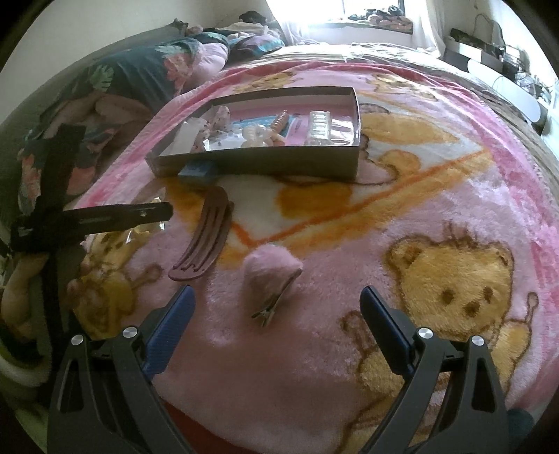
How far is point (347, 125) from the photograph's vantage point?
282mm

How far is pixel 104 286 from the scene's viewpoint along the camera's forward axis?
0.184 metres

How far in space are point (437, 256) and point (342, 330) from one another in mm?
100

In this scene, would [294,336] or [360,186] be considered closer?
[294,336]

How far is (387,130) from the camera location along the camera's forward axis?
0.265 m

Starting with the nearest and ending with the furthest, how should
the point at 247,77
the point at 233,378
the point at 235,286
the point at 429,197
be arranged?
the point at 233,378, the point at 235,286, the point at 429,197, the point at 247,77

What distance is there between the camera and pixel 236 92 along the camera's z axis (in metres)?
0.507

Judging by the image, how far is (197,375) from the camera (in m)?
0.124

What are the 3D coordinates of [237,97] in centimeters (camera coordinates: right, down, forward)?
(-8.4, -27.6, 38.2)

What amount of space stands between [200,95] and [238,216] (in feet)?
1.893

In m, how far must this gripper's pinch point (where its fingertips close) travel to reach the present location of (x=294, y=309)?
0.024

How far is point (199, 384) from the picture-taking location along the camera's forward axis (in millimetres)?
121

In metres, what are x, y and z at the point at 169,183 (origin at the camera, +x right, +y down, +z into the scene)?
(-0.153, -0.066, 0.273)

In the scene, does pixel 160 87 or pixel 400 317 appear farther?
pixel 160 87

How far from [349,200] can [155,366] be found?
0.197 m

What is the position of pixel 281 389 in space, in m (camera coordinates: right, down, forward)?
(0.003, 0.105, 0.112)

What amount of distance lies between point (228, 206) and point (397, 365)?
186 millimetres

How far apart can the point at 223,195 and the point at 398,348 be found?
0.185m

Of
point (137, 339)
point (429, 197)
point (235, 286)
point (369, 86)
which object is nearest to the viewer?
point (137, 339)

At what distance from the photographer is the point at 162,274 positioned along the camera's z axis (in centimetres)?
17.4

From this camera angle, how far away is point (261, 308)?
13.4 cm

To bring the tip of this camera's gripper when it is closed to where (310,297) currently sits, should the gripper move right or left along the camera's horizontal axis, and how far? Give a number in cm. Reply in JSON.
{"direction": "right", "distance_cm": 2.2}

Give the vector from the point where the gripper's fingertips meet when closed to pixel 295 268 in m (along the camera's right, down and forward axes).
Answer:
(0.011, -0.013, 0.003)

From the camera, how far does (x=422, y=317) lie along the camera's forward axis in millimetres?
115

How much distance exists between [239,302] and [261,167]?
0.149 m

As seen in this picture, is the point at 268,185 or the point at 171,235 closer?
the point at 171,235

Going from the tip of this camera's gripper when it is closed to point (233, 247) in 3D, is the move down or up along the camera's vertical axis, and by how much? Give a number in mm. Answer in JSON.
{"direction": "up", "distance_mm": 21}
